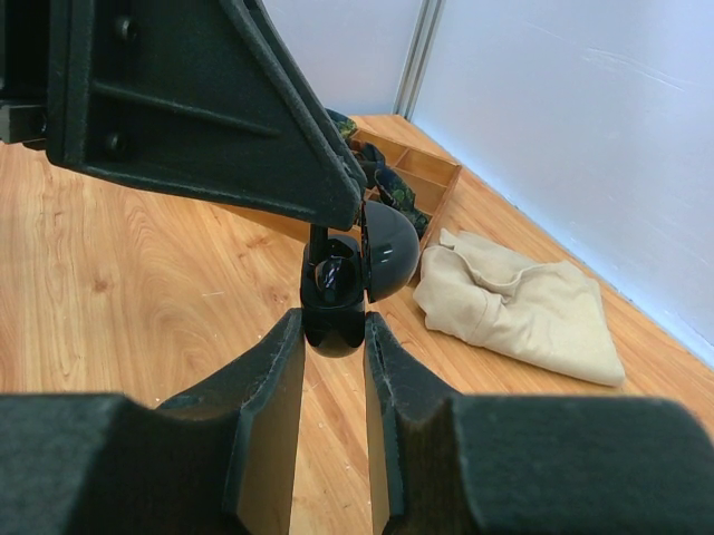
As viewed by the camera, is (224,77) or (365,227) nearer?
(224,77)

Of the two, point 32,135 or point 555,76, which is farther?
point 555,76

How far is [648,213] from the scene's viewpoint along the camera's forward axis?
1.840 feet

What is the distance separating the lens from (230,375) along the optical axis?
0.293ft

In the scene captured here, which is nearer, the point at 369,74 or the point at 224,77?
the point at 224,77

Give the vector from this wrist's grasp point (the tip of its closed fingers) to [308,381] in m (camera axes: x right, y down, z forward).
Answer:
(-0.033, 0.084, 0.234)

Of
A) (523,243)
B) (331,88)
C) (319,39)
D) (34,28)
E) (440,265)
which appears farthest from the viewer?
(331,88)

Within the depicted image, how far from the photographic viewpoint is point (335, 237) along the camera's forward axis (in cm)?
14.3

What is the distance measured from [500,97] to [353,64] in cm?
28.0

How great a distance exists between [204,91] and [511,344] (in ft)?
1.291

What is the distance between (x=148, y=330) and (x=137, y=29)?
1.082 ft

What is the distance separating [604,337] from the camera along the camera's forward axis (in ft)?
1.517

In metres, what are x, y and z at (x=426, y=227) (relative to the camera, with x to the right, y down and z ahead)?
(0.084, -0.042, 0.503)

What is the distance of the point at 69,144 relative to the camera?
4.35 inches

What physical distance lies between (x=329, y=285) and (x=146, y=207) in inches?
18.16

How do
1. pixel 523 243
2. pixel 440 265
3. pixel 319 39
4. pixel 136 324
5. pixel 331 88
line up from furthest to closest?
1. pixel 331 88
2. pixel 319 39
3. pixel 523 243
4. pixel 440 265
5. pixel 136 324

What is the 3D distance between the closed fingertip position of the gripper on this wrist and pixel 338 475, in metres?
0.226

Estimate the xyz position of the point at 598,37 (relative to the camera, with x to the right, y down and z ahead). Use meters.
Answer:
(0.327, -0.304, 0.573)

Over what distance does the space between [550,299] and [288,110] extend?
45.3 centimetres

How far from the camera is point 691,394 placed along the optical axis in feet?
1.531

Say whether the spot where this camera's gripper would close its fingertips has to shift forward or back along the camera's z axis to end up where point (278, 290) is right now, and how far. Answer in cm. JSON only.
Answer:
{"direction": "forward", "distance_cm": 31.1}

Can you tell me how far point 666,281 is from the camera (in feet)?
1.828

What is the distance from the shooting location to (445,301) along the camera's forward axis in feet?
1.429

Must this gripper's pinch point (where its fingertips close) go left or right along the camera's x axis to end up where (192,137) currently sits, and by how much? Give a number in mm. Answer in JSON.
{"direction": "left", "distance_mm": 39}

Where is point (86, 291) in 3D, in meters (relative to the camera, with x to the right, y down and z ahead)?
(-0.253, 0.025, 0.408)

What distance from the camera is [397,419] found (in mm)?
60

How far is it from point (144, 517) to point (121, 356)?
1.219 feet
